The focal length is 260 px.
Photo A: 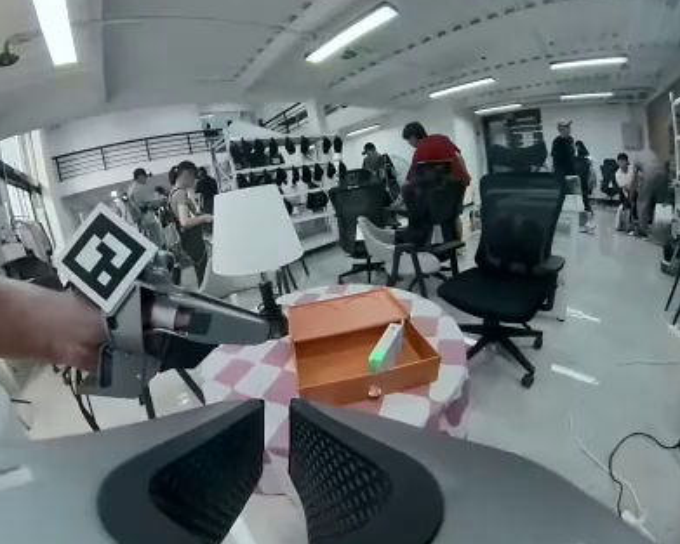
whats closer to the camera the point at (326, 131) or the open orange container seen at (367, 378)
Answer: open orange container seen at (367, 378)
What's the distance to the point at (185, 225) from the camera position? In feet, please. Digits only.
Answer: 6.3
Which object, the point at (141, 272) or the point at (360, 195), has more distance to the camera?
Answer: point at (360, 195)
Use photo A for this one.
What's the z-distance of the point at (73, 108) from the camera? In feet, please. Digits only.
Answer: 6.0
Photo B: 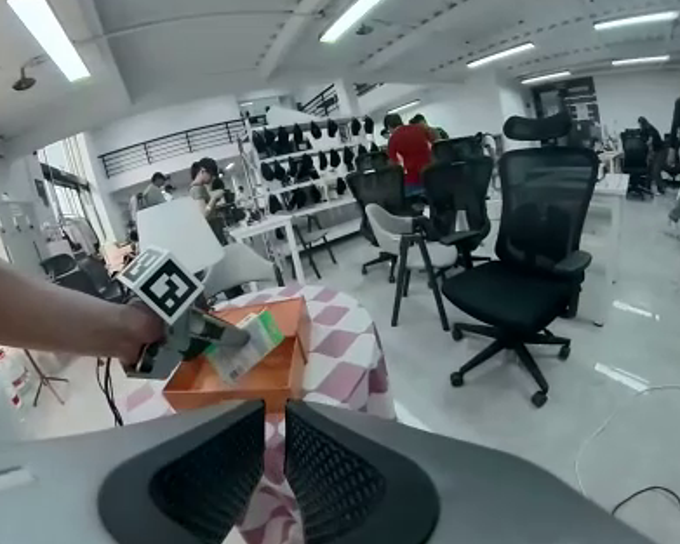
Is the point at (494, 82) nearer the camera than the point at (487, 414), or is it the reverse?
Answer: point at (487, 414)
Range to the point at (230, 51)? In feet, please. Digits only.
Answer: 8.2
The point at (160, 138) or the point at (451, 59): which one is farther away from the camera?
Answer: point at (451, 59)
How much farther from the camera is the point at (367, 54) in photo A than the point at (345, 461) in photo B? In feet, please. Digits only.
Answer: 10.6
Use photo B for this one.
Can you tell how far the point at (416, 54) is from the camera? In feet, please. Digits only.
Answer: 12.7
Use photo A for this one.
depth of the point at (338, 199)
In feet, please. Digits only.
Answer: 7.9
